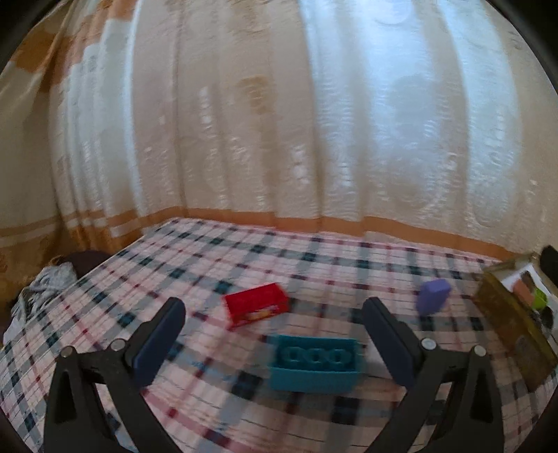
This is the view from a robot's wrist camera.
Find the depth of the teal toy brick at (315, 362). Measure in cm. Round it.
Approx. 13 centimetres.
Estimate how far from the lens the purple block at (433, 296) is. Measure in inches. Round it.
Approx. 7 inches.
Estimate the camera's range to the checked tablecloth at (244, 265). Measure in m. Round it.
Approx. 0.31 metres.
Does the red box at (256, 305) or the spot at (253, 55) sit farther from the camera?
The spot at (253, 55).
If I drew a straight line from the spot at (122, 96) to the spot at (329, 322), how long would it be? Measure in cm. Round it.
Approx. 63 centimetres.
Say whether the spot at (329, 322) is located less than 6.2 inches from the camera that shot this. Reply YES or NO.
NO.
